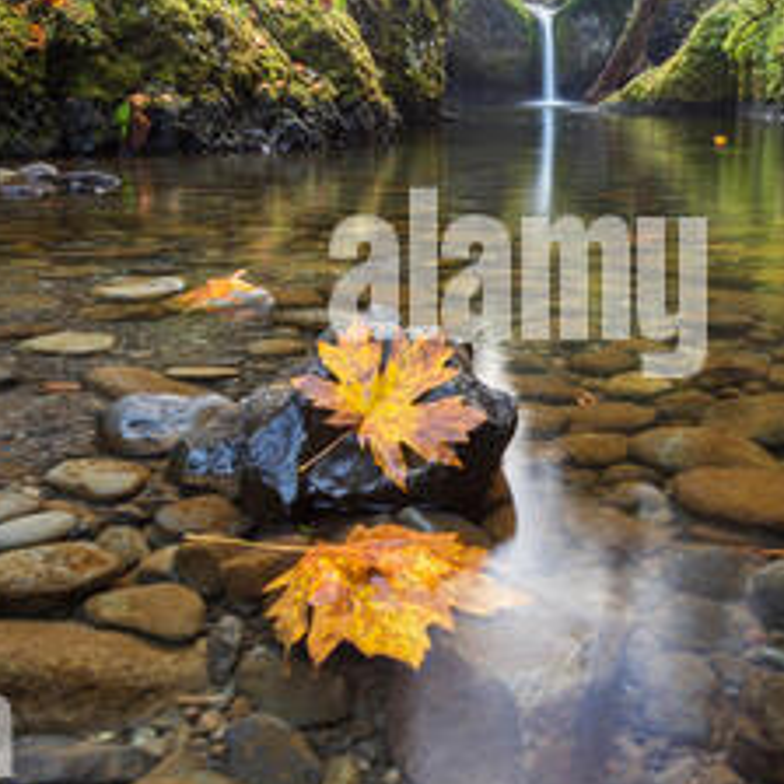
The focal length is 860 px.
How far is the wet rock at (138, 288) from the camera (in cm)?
301.0
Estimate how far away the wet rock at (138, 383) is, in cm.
202.9
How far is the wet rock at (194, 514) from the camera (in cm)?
142.3
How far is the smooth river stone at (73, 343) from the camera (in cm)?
233.8
